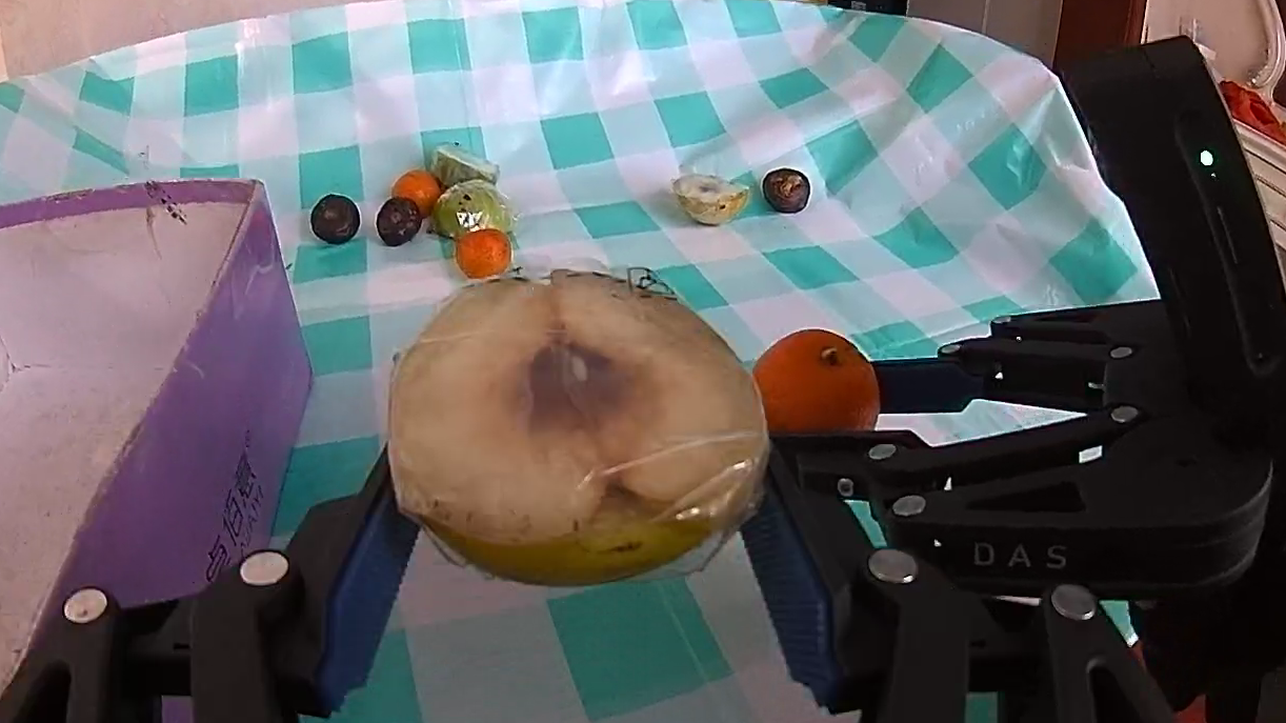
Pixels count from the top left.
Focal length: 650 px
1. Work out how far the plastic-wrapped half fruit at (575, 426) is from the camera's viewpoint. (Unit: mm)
94 mm
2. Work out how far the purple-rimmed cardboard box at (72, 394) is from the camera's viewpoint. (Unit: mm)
313 mm
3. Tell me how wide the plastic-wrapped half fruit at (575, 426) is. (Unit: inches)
2.3 in
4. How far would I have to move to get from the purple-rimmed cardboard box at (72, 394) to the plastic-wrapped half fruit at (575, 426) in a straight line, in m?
0.393 m
